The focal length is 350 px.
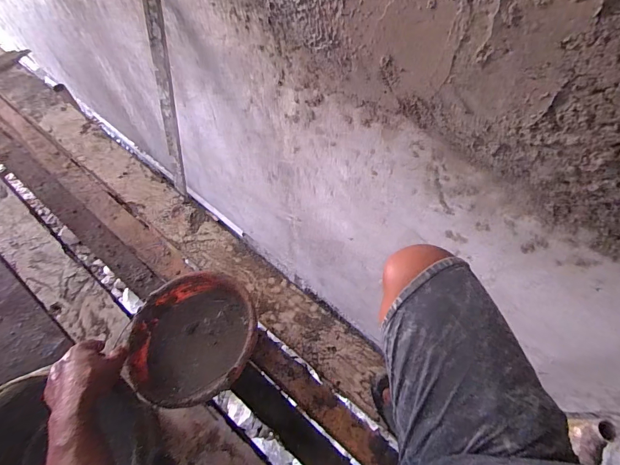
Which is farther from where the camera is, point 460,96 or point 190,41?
point 190,41

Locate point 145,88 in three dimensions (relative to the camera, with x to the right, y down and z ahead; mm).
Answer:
(-868, -758, 1859)

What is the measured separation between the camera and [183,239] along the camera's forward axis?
36.54 inches

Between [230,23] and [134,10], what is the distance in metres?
0.584

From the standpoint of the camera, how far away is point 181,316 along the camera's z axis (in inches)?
29.94

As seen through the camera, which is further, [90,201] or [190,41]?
[190,41]

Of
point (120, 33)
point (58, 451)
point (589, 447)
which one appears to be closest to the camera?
point (58, 451)

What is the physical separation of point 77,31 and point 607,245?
2591 millimetres

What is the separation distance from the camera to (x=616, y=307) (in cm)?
79.7

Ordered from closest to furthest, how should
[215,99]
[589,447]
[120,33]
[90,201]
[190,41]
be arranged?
[589,447] < [90,201] < [190,41] < [215,99] < [120,33]

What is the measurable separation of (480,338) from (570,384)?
101.8 centimetres

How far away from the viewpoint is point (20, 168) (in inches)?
39.59

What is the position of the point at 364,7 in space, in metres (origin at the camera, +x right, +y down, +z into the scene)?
(0.106, -0.436, 0.684)

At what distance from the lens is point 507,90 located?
0.615 meters

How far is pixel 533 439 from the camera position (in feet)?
1.417

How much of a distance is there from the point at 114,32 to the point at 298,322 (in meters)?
1.686

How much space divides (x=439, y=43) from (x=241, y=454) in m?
0.868

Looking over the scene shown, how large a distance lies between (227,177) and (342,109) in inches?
49.97

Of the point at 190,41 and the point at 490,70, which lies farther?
the point at 190,41

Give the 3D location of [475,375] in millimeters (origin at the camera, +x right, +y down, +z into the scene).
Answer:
(206, 178, 440)

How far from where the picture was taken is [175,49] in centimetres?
131.5

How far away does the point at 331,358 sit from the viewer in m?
0.790

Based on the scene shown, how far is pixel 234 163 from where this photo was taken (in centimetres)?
175.2
